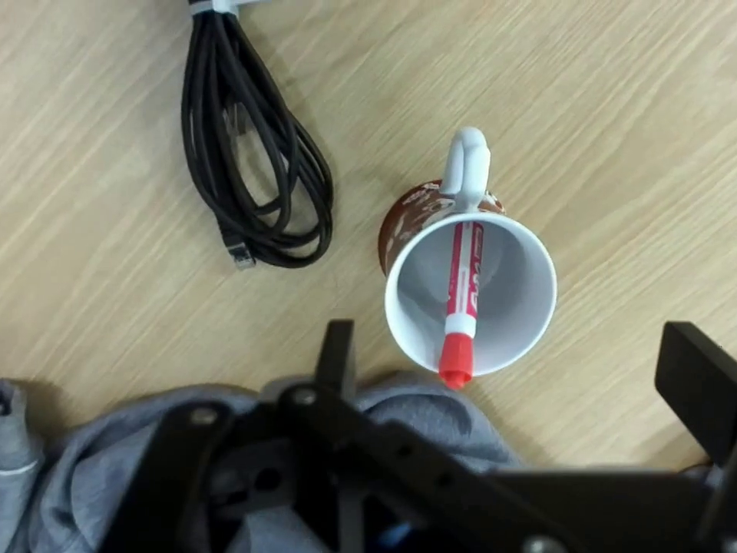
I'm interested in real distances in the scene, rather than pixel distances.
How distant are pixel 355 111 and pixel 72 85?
0.164m

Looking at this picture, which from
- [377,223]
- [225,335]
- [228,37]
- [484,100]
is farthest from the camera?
[225,335]

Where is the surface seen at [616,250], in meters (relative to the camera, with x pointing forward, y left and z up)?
(0.385, -0.173, 0.019)

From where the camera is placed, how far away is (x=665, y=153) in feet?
1.189

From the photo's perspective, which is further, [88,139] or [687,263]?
[687,263]

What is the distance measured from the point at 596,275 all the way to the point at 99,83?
341 mm

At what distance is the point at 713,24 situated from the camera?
335 mm

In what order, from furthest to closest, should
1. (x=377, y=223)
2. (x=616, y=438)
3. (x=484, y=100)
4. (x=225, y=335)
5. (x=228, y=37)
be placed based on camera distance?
(x=616, y=438) > (x=225, y=335) > (x=377, y=223) > (x=484, y=100) > (x=228, y=37)

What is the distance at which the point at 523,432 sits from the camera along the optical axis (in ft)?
1.423

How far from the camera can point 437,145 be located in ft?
1.165

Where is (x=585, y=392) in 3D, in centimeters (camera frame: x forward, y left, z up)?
(42.4, -16.7, -8.9)

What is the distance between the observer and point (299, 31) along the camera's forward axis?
330mm

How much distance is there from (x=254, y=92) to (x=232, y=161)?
0.133 ft

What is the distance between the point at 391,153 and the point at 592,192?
13.7 cm

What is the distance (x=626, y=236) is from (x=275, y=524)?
298 mm

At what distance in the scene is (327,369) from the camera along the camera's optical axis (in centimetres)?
12.9

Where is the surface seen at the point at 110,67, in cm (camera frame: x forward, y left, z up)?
(33.5, 14.9, 12.1)

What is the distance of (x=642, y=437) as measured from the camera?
0.441m

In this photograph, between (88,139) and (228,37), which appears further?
(88,139)

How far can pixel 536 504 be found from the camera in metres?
0.086

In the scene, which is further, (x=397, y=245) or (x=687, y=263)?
(x=687, y=263)

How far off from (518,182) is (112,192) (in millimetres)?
258

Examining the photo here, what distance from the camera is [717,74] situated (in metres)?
0.346
